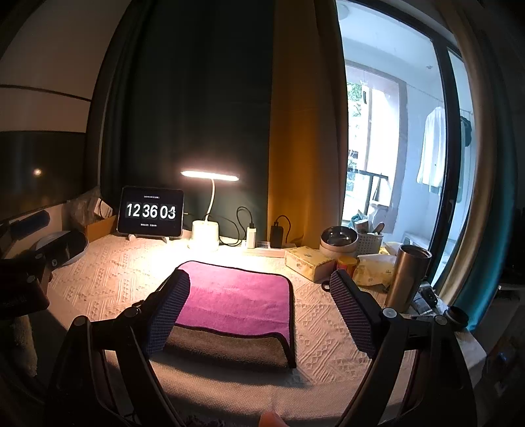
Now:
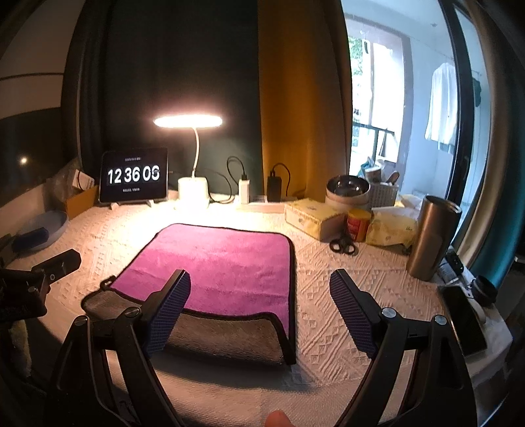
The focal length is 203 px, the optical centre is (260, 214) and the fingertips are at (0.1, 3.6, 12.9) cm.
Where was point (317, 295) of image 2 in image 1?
[310, 323]
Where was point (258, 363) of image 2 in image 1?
[269, 366]
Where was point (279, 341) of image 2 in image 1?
[284, 351]
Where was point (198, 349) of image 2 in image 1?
[224, 356]
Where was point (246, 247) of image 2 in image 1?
[253, 285]
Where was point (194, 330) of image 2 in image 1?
[219, 344]
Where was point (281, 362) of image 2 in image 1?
[285, 365]
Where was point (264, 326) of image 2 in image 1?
[272, 342]
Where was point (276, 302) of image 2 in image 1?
[280, 326]
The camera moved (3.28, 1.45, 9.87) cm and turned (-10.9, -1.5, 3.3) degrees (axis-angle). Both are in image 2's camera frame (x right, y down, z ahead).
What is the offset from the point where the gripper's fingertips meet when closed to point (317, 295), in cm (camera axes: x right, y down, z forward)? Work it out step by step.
In image 1: (310, 323)
Lens distortion: too large to triangulate
Depth by eye ≈ 28.7 cm
Right of the camera ≈ 8.8 cm
Down from the camera ≈ 12.4 cm
From the fingertips = (right, down, depth) − fingertips = (8.8, 12.4, 28.7) − (0.1, 3.6, 12.9) = (8.7, 8.8, 15.8) cm
Is that point where the fingertips would close? no
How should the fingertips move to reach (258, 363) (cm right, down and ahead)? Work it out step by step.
In image 1: (269, 366)
Lens distortion: too large to triangulate
Depth by eye ≈ 17.1 cm
Right of the camera ≈ -0.2 cm
Down from the camera ≈ 15.6 cm
From the fingertips = (right, down, depth) − fingertips = (-0.2, 15.6, 17.1) − (0.1, 3.6, 12.9) = (-0.3, 12.0, 4.2) cm
Is that point where the fingertips would close? no
